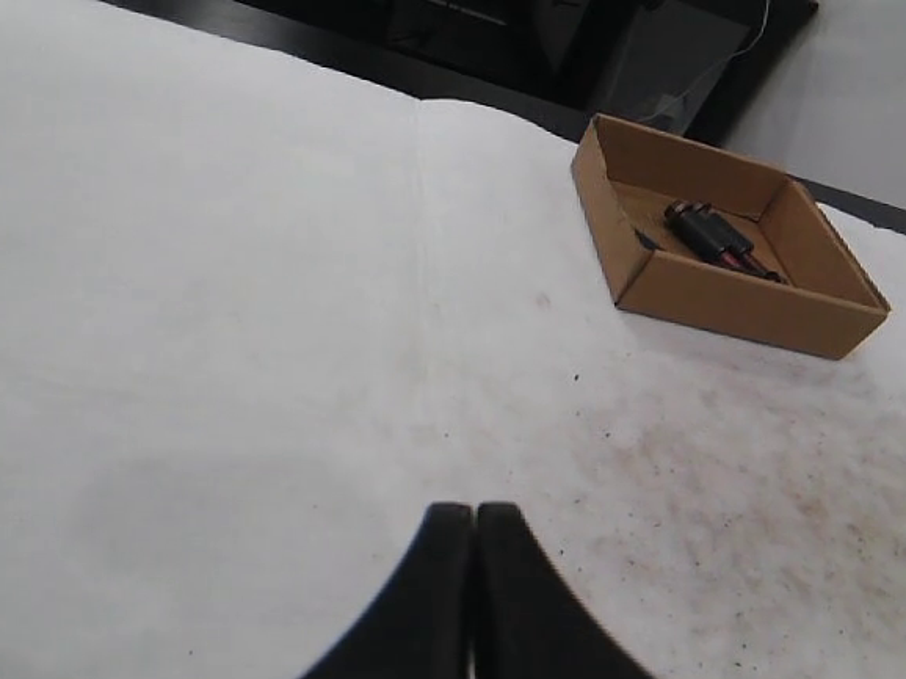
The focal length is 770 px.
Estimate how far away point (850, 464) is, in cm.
38.4
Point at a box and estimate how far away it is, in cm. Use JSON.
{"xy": [634, 168], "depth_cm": 52.3}
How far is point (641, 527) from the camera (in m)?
0.306
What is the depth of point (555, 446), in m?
0.321
